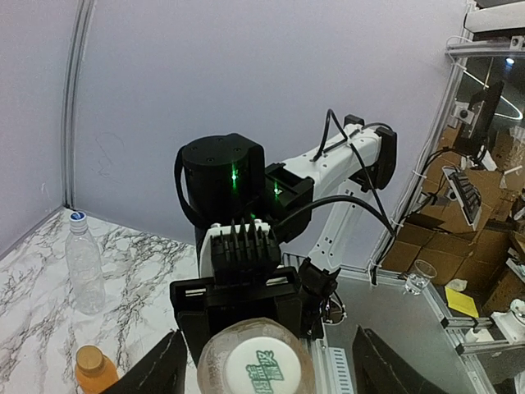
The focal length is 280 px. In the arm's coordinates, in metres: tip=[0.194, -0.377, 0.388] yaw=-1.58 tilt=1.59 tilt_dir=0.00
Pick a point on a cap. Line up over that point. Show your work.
Cap: pixel (263, 363)
Where the gripper would land: (269, 347)
Gap right in the picture ≈ -0.002 m
Gap up in the picture ≈ -0.005 m
Picture right, in the arm's axes = (cos(yaw), sin(yaw)) = (cos(-1.58), sin(-1.58)) = (-0.009, -1.000)
Picture up, in the arm's axes = (-sin(yaw), cos(yaw)) = (1.000, -0.009)
Move = gap right × picture right + gap up × picture up = -0.002 × (-0.009, -1.000) + (-0.005) × (1.000, -0.009) = (-0.005, 0.002) m
Goal = tip + move = (0.194, -0.377) + (-0.005, 0.002) = (0.189, -0.375) m
Length of the move = √((-0.005)² + 0.002²) = 0.005 m
Lined up already (within 0.02 m)? 0.005 < 0.02, so yes
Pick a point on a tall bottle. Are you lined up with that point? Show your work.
Tall bottle: pixel (83, 254)
Where the gripper would land: (269, 347)
Gap right in the picture ≈ -0.261 m
Gap up in the picture ≈ 0.255 m
Picture right, in the arm's axes = (cos(yaw), sin(yaw)) = (cos(-1.58), sin(-1.58)) = (-0.009, -1.000)
Picture up, in the arm's axes = (-sin(yaw), cos(yaw)) = (1.000, -0.009)
Move = gap right × picture right + gap up × picture up = -0.261 × (-0.009, -1.000) + 0.255 × (1.000, -0.009) = (0.257, 0.259) m
Goal = tip + move = (0.194, -0.377) + (0.257, 0.259) = (0.451, -0.118) m
Length of the move = √(0.257² + 0.259²) = 0.365 m
Lined up (within 0.02 m)? 0.365 ≥ 0.02, so no
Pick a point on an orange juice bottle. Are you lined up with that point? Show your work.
Orange juice bottle: pixel (95, 371)
Where the gripper would land: (269, 347)
Gap right in the picture ≈ -0.159 m
Gap up in the picture ≈ 0.090 m (measured parallel to the ground, though from here the point appears below the landing spot)
Picture right, in the arm's axes = (cos(yaw), sin(yaw)) = (cos(-1.58), sin(-1.58)) = (-0.009, -1.000)
Picture up, in the arm's axes = (-sin(yaw), cos(yaw)) = (1.000, -0.009)
Move = gap right × picture right + gap up × picture up = -0.159 × (-0.009, -1.000) + 0.090 × (1.000, -0.009) = (0.091, 0.158) m
Goal = tip + move = (0.194, -0.377) + (0.091, 0.158) = (0.285, -0.219) m
Length of the move = √(0.091² + 0.158²) = 0.182 m
Lined up (within 0.02 m)? 0.182 ≥ 0.02, so no
